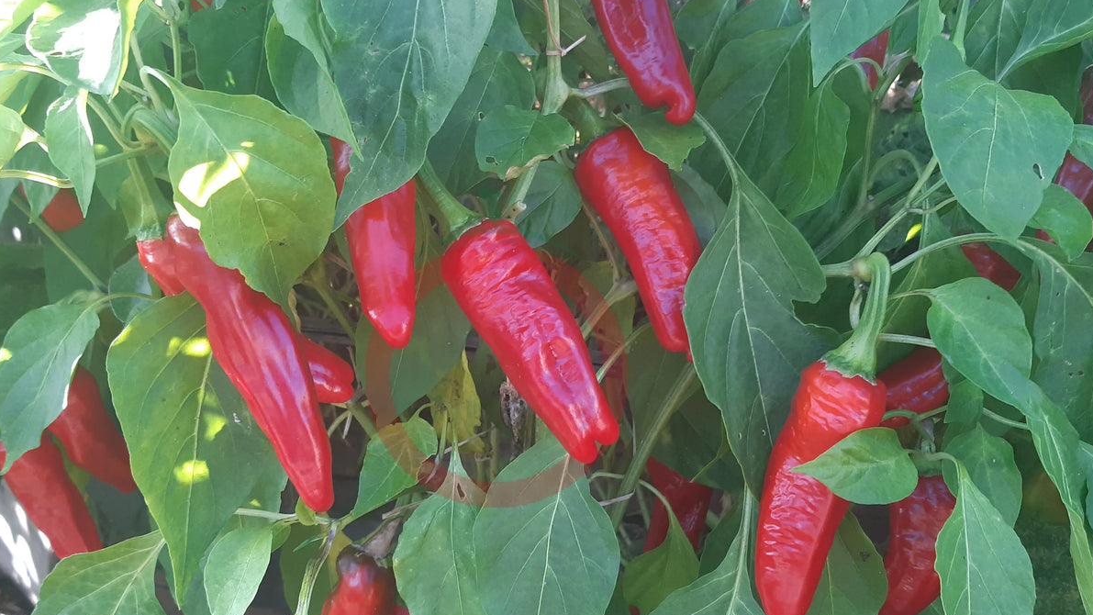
**Question:** I'm about to grab the green stem at [867, 321]. How wide is it? Tell me briefly.
**Answer:** Somewhere near 0.9cm.

**Question:** Estimate depth: the red chili pepper at [801, 441]. Answer in a sentence.
**Answer:** That's 40.1cm.

**Question:** From end to end, how long is the curved red pepper at [261, 363]? Answer in a sentence.
**Answer:** It's about 12.0cm long.

**Question:** How long is the green stem at [867, 321], as best you can tell? Tell me briefly.
**Answer:** 4.2cm.

**Question:** What distance is the curved red pepper at [261, 363] from the camera at? Tell me briefly.
**Answer:** Roughly 42.3cm from the viewpoint.

**Question:** Does the curved red pepper at [261, 363] measure wider than 1cm across?
**Answer:** Yes

